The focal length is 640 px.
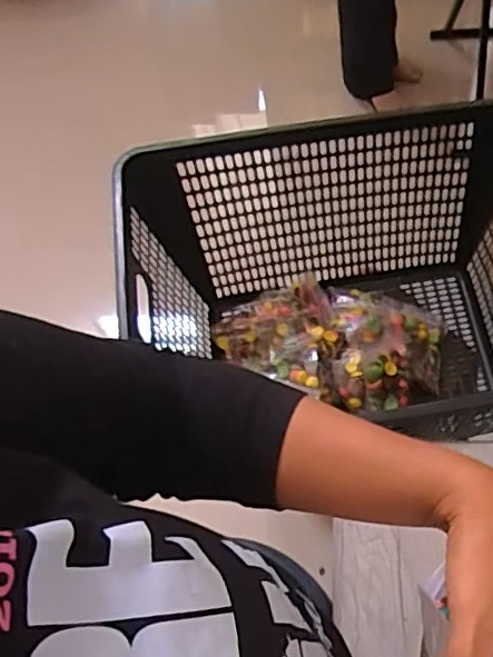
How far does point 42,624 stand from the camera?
8.54 inches

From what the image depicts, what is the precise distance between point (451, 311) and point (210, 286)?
400 mm

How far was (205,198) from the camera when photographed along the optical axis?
95.5 cm

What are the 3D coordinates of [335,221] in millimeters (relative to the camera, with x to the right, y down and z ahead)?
(149, -160, 1012)

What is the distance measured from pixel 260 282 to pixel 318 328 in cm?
17.7

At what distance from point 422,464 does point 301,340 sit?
0.619m

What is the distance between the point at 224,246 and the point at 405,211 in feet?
0.939

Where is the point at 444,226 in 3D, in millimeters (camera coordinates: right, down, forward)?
(325, -158, 1009)

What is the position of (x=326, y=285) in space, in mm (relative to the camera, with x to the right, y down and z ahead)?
(146, -67, 1093)

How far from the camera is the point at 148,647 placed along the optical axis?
0.238 meters

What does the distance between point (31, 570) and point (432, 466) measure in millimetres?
205

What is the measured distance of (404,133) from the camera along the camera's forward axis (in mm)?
875

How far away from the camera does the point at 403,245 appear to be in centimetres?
104.2

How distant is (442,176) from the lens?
3.045 feet

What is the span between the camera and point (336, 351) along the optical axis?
952 mm

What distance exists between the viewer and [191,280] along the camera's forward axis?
1.071 m

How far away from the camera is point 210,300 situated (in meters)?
1.101
